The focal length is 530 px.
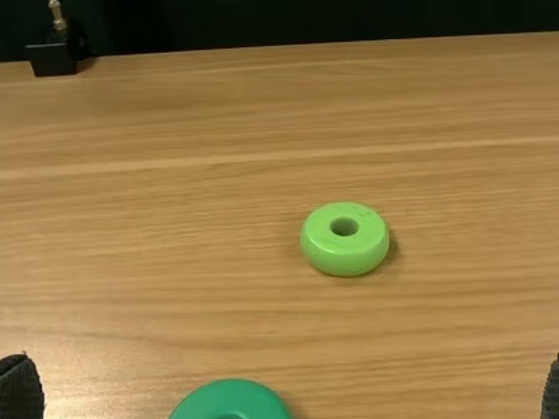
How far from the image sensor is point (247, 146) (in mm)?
429

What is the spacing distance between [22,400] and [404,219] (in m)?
0.288

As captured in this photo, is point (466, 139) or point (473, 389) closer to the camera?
point (473, 389)

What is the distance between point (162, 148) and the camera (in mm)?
435

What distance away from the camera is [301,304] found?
11.62 inches

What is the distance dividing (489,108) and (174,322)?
1.101 ft

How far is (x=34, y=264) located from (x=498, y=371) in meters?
0.276

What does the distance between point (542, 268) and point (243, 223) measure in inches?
7.36

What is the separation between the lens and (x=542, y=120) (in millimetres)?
440

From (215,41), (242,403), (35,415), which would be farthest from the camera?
(215,41)

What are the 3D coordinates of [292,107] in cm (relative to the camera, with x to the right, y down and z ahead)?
(1.2, -9.4, 47.9)

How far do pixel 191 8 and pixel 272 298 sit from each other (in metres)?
0.517

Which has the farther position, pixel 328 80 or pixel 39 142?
pixel 328 80

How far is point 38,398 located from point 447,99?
45.0cm

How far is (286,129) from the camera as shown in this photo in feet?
1.470

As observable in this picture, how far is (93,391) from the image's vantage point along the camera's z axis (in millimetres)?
259

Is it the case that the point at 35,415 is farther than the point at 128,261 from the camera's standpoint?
No

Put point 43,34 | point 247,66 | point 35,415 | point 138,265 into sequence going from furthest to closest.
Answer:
point 43,34 > point 247,66 > point 138,265 > point 35,415

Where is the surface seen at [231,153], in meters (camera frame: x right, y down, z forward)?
(-0.038, -0.045, 0.422)

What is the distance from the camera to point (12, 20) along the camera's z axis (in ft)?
2.323

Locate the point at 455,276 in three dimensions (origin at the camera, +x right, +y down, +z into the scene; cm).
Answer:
(10.3, 3.9, 30.6)

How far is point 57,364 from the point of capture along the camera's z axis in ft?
0.895

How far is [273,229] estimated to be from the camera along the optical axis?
13.69 inches
